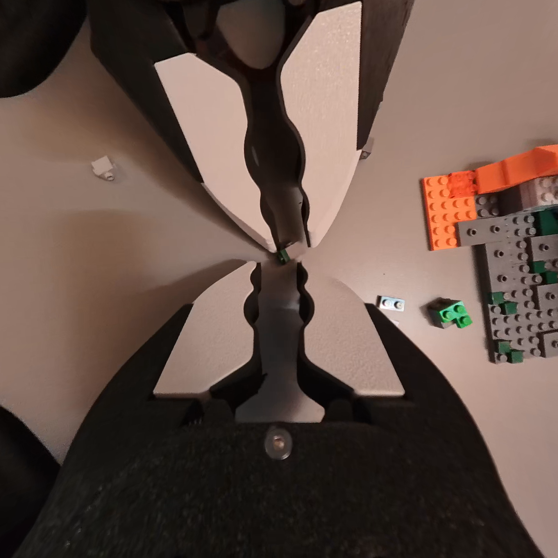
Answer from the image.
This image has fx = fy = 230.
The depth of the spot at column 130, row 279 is fourteen centimetres.
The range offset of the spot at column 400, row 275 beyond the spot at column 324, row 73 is eight centimetres.
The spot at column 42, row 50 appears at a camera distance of thirteen centimetres.
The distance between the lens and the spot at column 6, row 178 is fourteen centimetres.
